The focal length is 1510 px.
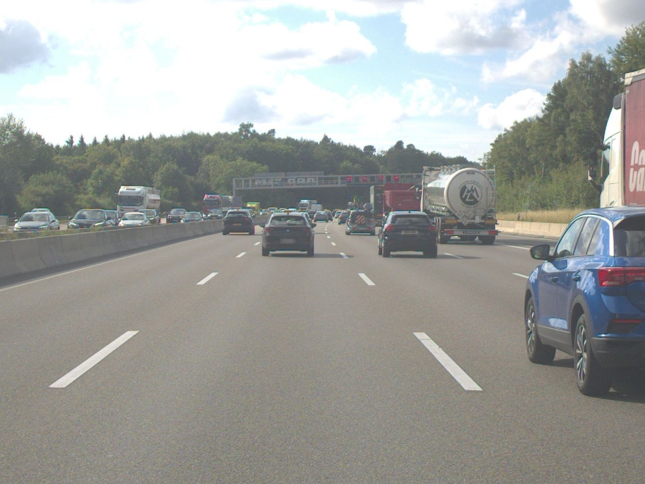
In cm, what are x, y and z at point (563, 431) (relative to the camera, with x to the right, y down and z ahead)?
(166, 129, 1034)

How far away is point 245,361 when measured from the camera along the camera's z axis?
15.0 m

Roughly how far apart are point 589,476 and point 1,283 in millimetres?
22442

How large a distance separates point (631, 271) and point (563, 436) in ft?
4.14

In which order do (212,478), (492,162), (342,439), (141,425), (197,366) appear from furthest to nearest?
(492,162)
(197,366)
(141,425)
(342,439)
(212,478)

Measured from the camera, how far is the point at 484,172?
6673 cm

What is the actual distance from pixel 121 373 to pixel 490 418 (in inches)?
165

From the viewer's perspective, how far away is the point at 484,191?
66679 millimetres

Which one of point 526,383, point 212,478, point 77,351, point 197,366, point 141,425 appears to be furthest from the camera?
point 77,351

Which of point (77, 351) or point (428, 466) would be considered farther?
point (77, 351)

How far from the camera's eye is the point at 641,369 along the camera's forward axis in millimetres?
10507

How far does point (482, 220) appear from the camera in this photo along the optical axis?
6694 cm

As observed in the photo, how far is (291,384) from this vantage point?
13.0m

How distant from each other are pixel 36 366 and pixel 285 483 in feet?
20.8

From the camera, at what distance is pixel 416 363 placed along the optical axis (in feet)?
48.4

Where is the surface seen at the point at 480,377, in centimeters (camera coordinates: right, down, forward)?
(143, 122, 1366)

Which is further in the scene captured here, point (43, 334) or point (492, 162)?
point (492, 162)

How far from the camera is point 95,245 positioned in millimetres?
44251

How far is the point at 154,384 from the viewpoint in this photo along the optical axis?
1308 centimetres

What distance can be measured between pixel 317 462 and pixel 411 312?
42.8 feet

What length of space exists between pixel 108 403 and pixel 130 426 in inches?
52.6

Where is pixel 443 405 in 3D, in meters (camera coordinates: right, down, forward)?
(0.94, 1.26, 11.69)

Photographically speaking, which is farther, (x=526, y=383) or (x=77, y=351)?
(x=77, y=351)
